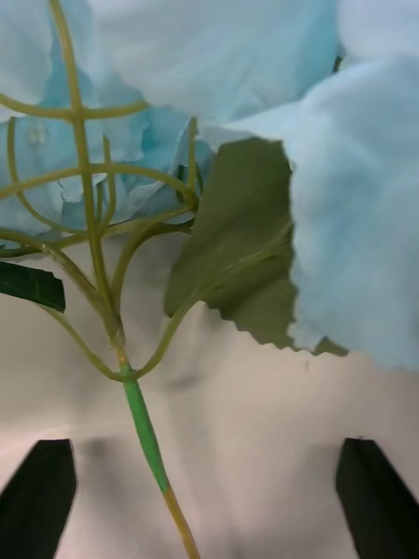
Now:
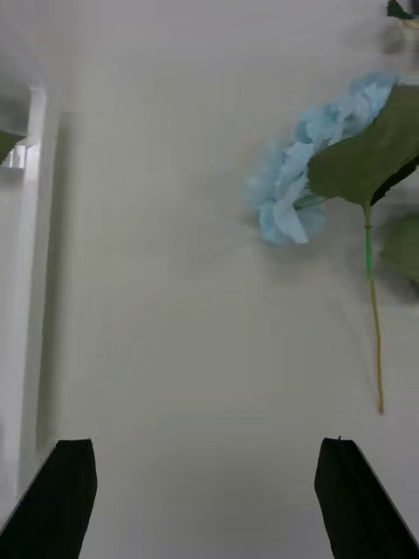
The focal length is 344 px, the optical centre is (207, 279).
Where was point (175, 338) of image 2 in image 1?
out of view
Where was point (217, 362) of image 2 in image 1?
out of view
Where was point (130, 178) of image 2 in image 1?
out of view
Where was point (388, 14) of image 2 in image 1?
out of view
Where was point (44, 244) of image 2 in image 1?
out of view
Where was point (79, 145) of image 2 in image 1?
out of view
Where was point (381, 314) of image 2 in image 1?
out of view
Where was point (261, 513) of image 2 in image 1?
out of view
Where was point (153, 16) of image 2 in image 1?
out of view
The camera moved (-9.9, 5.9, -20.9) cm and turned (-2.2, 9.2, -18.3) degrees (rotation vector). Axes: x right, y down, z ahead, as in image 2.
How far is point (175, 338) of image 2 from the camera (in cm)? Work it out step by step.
In image 1: out of view, so can't triangulate
Depth ≈ 30.6 cm
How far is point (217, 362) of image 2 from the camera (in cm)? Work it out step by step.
In image 1: out of view, so can't triangulate
Depth ≈ 30.8 cm
